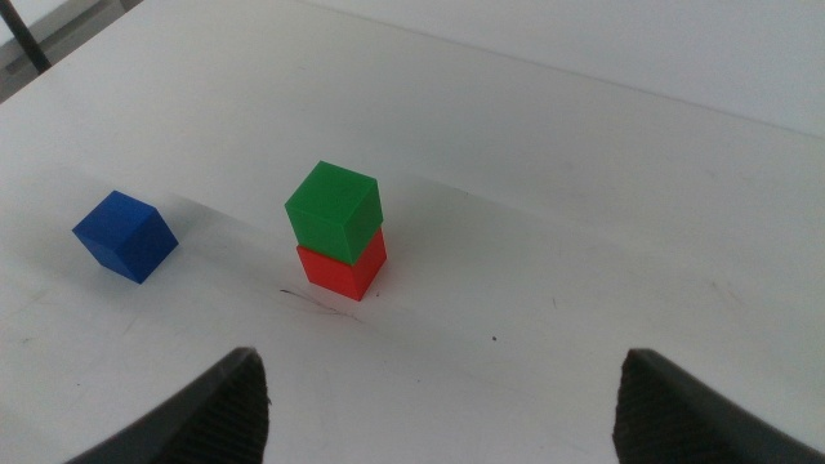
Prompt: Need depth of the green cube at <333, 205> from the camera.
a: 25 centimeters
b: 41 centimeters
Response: b: 41 centimeters

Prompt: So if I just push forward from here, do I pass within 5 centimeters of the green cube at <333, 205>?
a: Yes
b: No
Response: b: No

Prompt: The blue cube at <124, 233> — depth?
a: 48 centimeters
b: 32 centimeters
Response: a: 48 centimeters

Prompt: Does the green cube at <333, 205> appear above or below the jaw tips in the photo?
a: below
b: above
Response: b: above

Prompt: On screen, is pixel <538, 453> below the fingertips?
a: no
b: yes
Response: b: yes

